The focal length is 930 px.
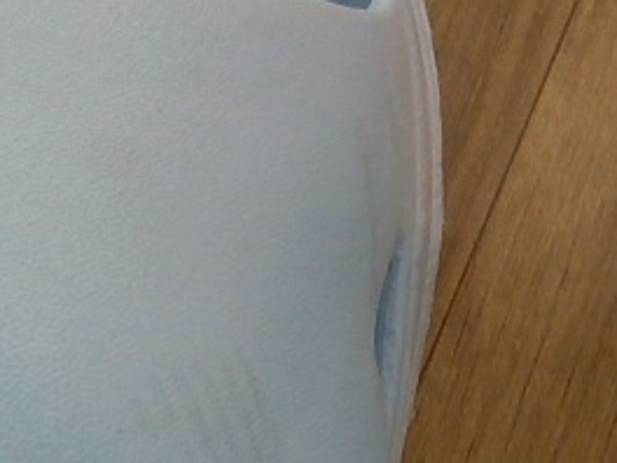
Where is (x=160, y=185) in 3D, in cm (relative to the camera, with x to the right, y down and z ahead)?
(-1.5, -0.5, 9.3)

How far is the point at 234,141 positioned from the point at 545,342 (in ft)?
0.25

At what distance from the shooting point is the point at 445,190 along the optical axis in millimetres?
153

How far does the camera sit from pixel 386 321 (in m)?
0.12

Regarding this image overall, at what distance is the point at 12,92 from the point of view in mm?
92

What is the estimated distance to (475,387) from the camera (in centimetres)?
15.0

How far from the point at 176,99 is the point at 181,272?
0.062 ft

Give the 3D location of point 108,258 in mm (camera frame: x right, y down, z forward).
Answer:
(-19, 3, 88)

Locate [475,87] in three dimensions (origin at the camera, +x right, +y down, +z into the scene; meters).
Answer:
(0.028, -0.024, 0.156)

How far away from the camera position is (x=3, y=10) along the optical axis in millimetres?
95

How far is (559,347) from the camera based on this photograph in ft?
0.50

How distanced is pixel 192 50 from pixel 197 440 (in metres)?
0.04

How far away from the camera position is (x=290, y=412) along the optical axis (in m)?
0.09

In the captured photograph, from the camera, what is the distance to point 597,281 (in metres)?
0.16

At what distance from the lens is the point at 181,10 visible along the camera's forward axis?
99mm
